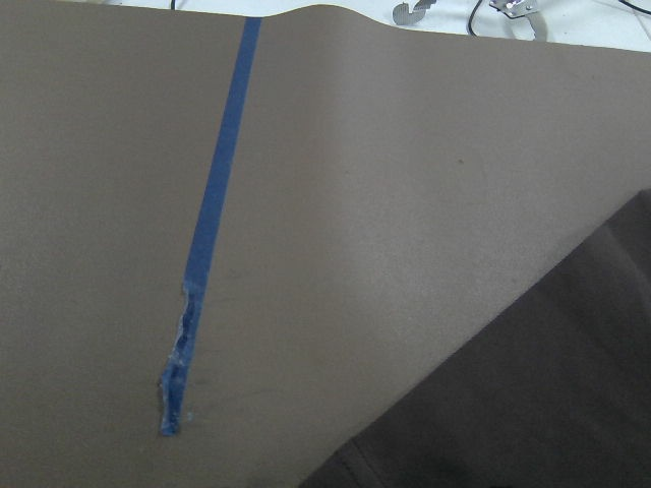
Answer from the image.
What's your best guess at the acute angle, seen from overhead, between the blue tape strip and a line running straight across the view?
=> 88°.
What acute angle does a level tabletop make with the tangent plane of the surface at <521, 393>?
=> 0°.
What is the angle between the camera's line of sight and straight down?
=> 34°.
